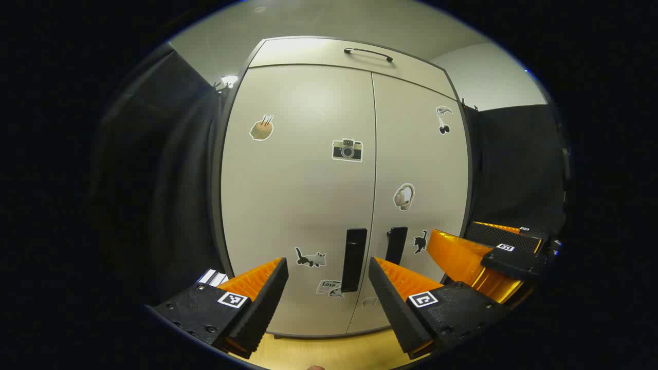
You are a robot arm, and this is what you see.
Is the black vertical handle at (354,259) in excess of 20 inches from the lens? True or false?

false

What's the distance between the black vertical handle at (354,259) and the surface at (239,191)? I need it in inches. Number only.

8.4

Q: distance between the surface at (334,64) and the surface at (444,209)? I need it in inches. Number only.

15.5

